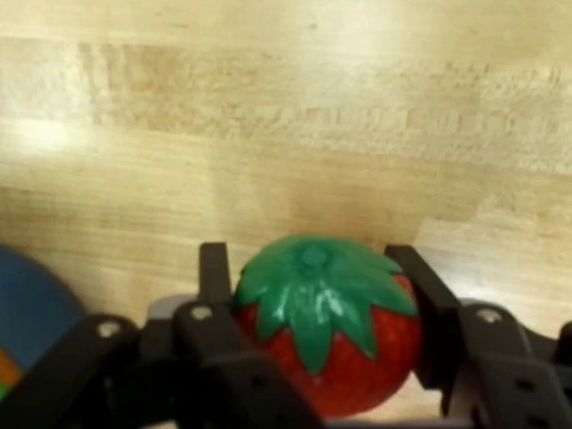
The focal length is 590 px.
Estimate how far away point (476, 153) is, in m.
0.16
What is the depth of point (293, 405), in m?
0.09
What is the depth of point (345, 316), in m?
0.13
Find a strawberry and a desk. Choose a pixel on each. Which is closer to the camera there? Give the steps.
Strawberry: pixel (327, 330), depth ~ 12.8 cm
Desk: pixel (186, 89), depth ~ 17.6 cm
Compare the depths: 12.8 < 17.6
Answer: strawberry
